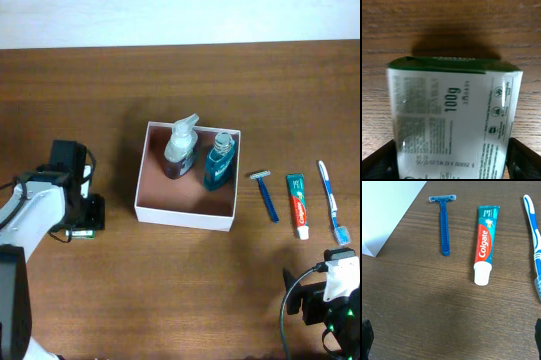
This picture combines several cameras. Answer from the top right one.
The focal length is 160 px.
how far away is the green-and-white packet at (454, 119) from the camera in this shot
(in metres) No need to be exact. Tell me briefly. The z-distance from the camera to the green-and-white packet at (454, 119) is 0.07 meters.
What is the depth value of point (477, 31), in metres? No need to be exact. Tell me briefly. From where the picture was taken, point (477, 31) is about 0.08 meters away.
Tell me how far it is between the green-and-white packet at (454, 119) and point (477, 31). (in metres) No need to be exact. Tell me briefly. Going straight from the green-and-white packet at (454, 119) to point (477, 31) covers 0.05 meters.
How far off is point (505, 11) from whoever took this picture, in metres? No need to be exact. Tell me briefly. Point (505, 11) has a depth from the camera of 0.08 meters.
